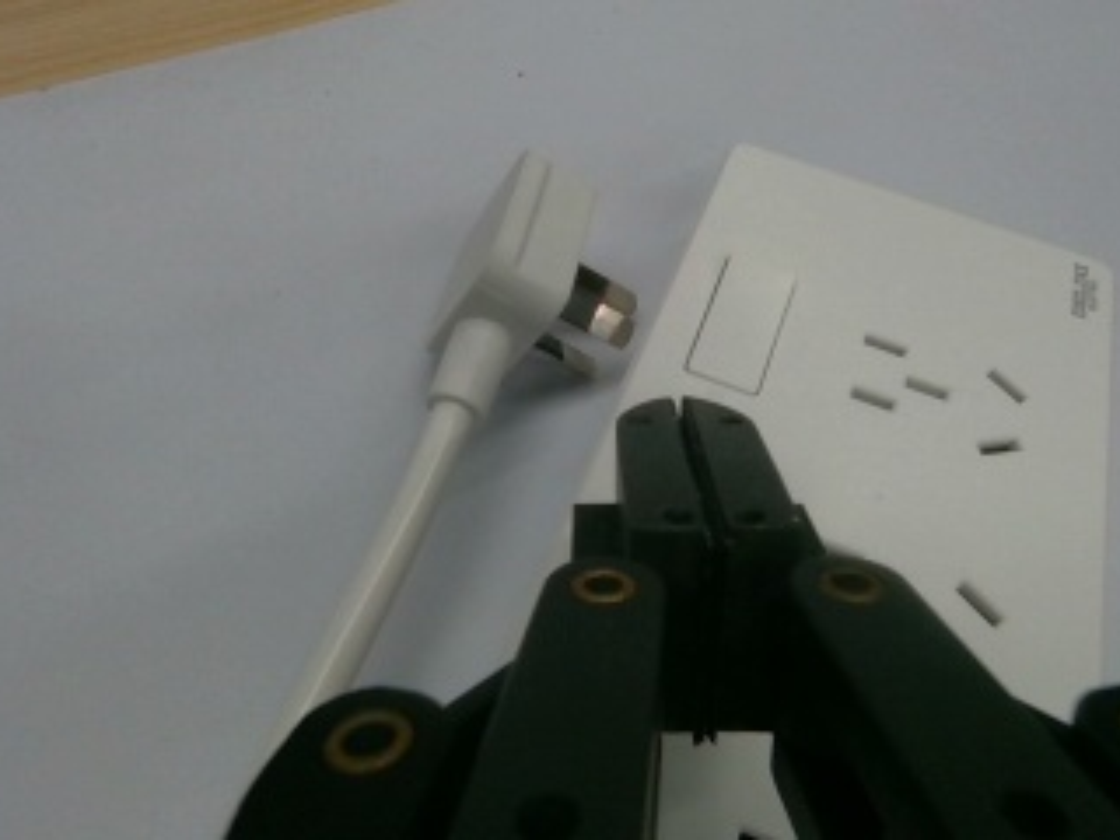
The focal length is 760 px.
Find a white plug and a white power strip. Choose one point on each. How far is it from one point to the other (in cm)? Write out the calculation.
White plug: at (523, 288), depth ≈ 13.2 cm
White power strip: at (869, 320), depth ≈ 14.5 cm
Gap in the image plane ≈ 6.5 cm
Depth gap = 14.5 − 13.2 = 1.3 cm
Distance = √(gap in the image plane² + depth gap²) = √(6.5² + 1.3²) = 6.6 cm
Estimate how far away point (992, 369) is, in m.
0.14
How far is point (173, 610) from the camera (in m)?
0.13
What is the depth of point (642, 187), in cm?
19.2
